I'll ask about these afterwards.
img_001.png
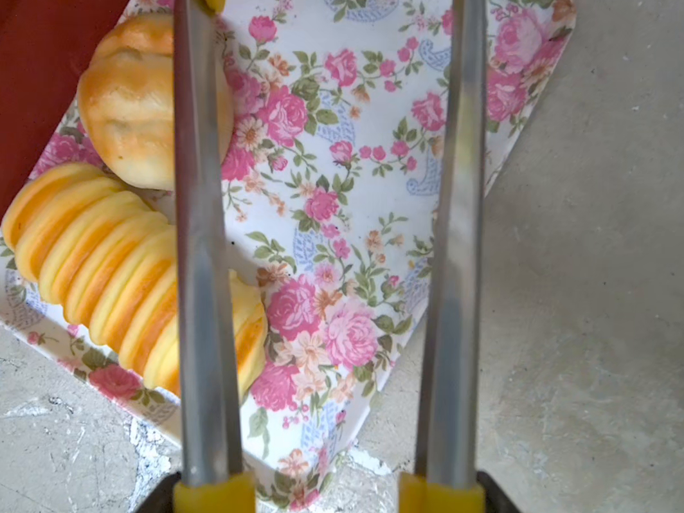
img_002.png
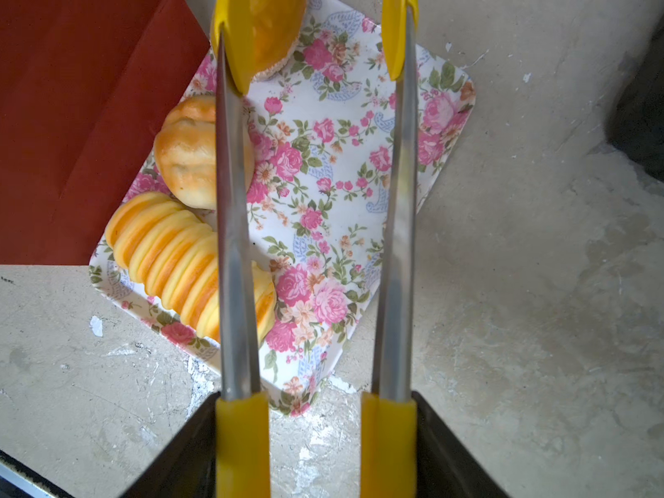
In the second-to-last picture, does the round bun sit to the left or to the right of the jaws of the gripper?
left

